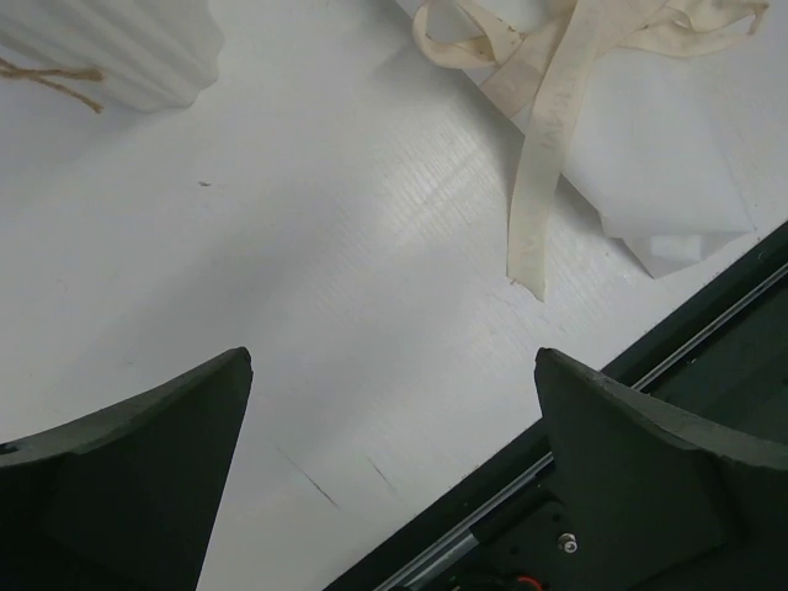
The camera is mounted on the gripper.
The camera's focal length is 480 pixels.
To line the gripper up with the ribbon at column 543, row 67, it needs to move 0.079 metres right.
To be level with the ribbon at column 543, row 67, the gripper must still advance 0.177 metres.
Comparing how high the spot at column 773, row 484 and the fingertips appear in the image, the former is lower.
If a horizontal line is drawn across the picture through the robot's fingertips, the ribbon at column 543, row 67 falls above it.
